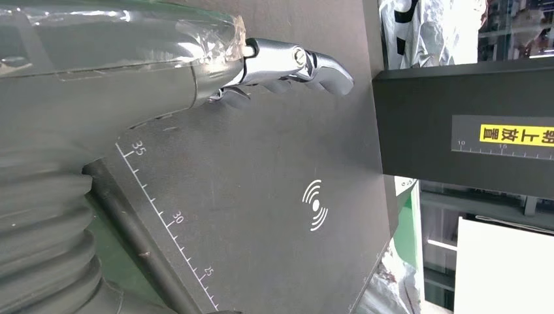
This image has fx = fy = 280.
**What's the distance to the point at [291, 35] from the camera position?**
23.0 cm

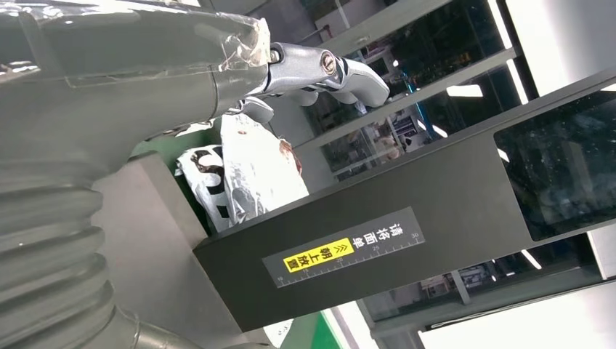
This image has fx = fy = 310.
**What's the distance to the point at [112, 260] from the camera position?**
31.5 cm

